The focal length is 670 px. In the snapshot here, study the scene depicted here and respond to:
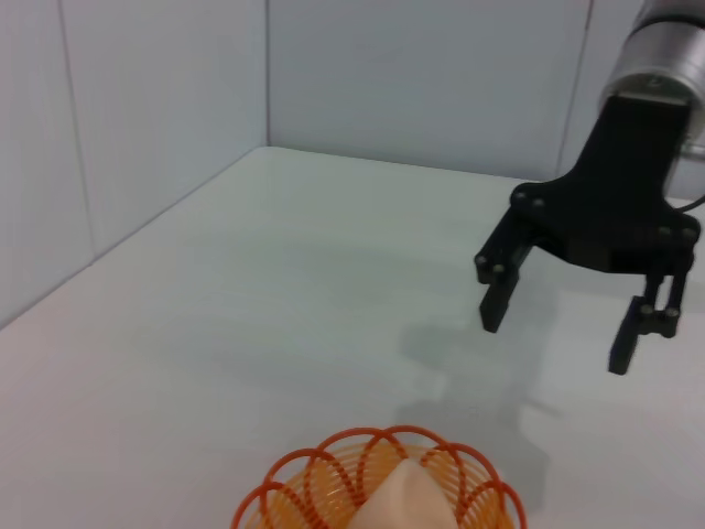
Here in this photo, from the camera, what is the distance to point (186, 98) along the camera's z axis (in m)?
0.696

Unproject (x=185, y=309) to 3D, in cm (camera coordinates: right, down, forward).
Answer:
(-12.8, 3.4, 54.2)

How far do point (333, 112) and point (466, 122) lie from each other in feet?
0.571

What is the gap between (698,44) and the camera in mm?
374

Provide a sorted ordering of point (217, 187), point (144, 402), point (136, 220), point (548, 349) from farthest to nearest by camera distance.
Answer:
point (217, 187) > point (136, 220) > point (548, 349) > point (144, 402)

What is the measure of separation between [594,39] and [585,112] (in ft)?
0.278

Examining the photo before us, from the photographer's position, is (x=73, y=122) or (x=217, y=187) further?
(x=217, y=187)

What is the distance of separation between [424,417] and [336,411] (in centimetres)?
5.8

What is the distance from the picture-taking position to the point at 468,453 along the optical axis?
36.9cm

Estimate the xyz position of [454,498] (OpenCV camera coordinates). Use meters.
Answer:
(0.056, 0.119, 0.348)

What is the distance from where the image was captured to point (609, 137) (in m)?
0.356

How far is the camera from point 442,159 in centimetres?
87.8

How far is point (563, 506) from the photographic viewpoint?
0.385 metres

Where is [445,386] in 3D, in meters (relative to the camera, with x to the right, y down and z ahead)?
(0.071, 0.084, 0.475)

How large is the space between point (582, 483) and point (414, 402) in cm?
11.4

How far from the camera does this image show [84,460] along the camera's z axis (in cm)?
39.3

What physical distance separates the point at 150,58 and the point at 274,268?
0.735 ft

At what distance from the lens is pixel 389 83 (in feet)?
2.790

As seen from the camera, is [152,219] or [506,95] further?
[506,95]

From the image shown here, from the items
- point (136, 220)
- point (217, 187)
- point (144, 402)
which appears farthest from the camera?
point (217, 187)

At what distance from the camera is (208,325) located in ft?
1.716

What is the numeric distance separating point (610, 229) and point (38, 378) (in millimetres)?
370

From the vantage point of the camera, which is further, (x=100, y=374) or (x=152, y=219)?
(x=152, y=219)
